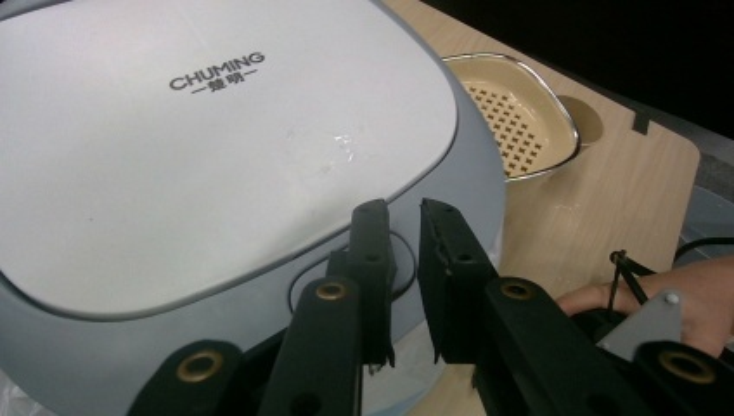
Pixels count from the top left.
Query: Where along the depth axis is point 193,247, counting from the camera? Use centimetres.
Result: About 11.1 centimetres
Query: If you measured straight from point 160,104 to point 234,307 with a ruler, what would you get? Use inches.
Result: About 3.1 inches
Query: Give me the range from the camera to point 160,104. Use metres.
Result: About 0.132 metres
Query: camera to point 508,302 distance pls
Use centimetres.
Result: About 6.5 centimetres
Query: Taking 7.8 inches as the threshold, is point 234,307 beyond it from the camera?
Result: No
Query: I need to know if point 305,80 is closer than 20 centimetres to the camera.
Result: Yes
